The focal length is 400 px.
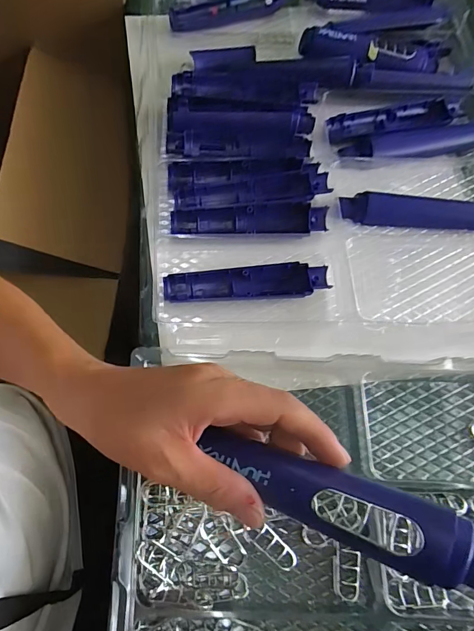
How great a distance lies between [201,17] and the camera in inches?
24.84

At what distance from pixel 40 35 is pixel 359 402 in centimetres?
75.3

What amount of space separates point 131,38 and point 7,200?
0.317 m

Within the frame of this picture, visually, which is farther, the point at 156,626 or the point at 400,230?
the point at 400,230

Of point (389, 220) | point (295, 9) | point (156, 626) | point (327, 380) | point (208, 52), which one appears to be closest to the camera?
point (156, 626)

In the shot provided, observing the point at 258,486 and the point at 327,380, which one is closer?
the point at 258,486

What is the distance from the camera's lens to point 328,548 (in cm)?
33.2

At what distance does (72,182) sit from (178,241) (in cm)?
35.3

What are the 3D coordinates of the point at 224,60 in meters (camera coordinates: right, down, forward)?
(-0.029, -0.318, 0.584)

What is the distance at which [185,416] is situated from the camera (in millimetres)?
205

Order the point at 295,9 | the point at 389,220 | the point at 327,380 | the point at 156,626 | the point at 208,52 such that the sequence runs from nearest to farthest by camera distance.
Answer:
the point at 156,626, the point at 327,380, the point at 389,220, the point at 208,52, the point at 295,9

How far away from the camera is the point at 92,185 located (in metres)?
0.700

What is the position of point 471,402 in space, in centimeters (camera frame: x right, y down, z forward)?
(22.1, 9.4, 42.3)

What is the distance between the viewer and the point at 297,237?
47.0cm

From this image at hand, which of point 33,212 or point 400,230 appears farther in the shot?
point 33,212

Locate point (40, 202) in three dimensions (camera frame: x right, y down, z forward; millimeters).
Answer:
(-357, -191, 698)

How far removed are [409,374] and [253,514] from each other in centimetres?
27.3

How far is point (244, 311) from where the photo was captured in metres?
0.427

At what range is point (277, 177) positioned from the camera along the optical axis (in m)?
0.494

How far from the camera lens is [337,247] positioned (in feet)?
1.556

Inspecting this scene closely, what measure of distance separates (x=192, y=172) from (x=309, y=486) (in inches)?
15.17

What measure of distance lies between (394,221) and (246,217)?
17.0cm

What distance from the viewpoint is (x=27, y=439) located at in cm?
36.9
